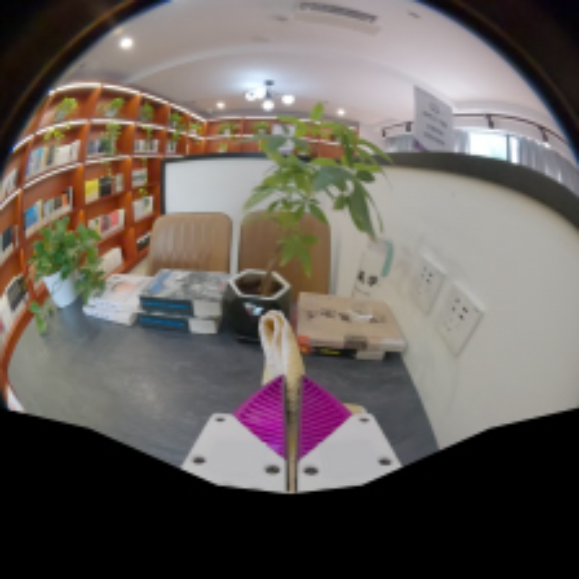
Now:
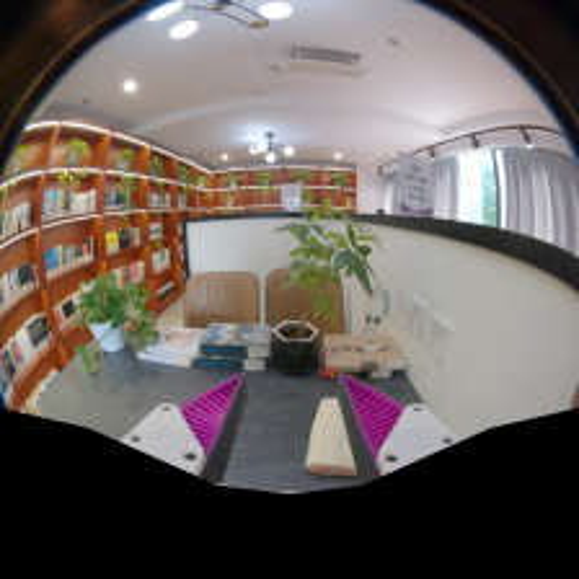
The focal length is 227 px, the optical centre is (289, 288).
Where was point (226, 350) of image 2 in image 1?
[168, 304]
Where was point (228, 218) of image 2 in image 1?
[211, 157]
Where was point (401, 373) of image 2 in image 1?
[397, 357]
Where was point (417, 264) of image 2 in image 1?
[433, 213]
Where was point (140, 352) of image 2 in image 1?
[85, 306]
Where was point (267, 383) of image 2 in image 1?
[216, 354]
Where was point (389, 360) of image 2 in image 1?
[382, 337]
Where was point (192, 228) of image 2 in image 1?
[171, 169]
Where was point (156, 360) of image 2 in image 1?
[99, 316]
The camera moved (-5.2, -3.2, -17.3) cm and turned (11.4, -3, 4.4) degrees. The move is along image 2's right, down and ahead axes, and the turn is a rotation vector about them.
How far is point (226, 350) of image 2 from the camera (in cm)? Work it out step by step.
Match in image 1: (168, 304)
Lens distortion: too large to triangulate
Depth ≈ 60.4 cm
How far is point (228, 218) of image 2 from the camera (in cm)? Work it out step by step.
Match in image 1: (211, 157)
Lens distortion: too large to triangulate
Depth ≈ 155.9 cm
